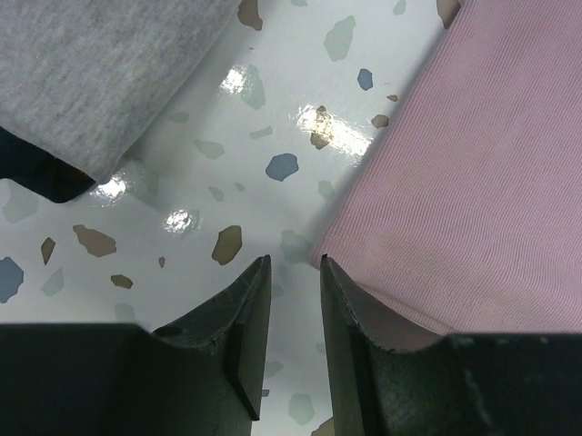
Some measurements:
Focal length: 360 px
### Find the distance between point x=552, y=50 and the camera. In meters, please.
0.175 m

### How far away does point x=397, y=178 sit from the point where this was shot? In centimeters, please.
17.6 cm

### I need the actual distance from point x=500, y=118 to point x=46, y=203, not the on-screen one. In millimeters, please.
221 mm

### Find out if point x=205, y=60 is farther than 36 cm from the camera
no

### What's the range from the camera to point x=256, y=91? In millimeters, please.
164 mm

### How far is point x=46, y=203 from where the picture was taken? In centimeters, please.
16.1 cm

